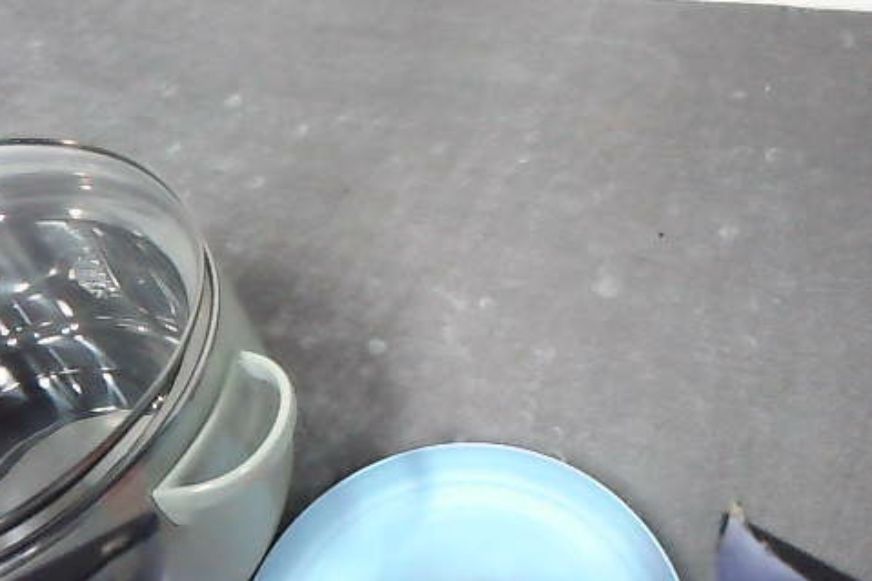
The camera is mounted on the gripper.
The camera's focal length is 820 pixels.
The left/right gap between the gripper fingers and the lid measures 9.0 in to the left.
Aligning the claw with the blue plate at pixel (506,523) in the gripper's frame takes 1.3 in to the right and 5.6 in down.
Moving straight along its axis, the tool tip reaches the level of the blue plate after 9.2 in.
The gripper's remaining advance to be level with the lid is 11.2 in.
